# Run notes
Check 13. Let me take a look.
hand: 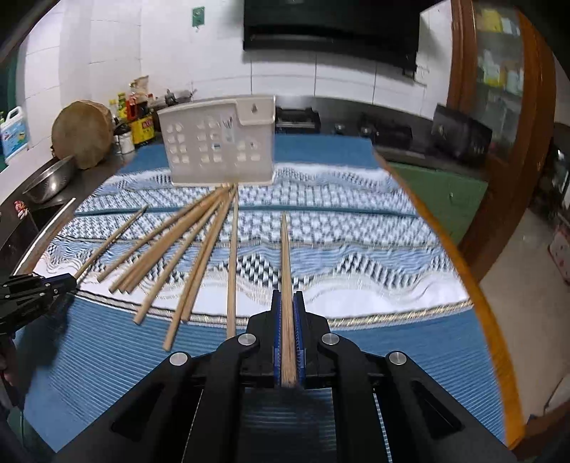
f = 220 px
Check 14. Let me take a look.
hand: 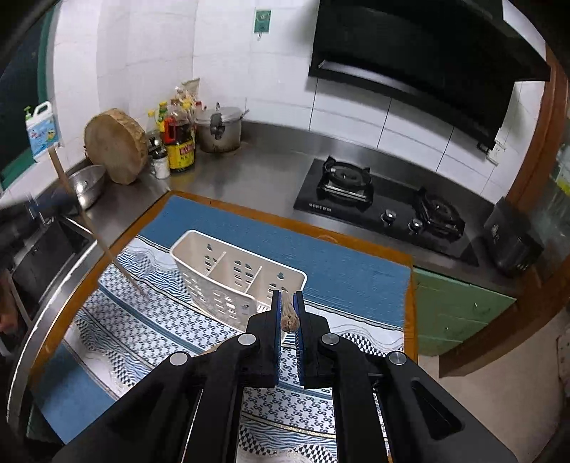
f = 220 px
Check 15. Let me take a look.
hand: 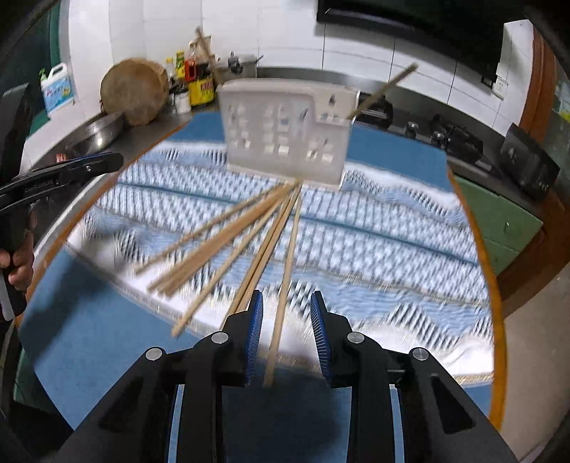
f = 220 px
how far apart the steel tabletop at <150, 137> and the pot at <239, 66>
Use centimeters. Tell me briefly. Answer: My estimate is 44.4 cm.
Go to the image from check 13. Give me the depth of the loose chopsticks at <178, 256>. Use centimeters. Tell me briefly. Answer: About 23.0 cm from the camera.
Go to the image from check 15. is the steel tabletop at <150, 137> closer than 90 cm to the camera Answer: Yep
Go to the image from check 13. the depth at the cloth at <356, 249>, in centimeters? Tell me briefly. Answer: Around 24.6 cm.
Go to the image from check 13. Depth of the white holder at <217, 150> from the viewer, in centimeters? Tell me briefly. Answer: It's about 31.0 cm away.
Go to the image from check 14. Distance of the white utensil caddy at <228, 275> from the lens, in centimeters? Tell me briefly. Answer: 35.8 cm, roughly.
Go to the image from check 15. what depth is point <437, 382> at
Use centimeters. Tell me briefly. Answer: Close to 5.0 cm.
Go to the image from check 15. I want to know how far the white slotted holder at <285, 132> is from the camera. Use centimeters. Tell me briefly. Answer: 26.4 cm.
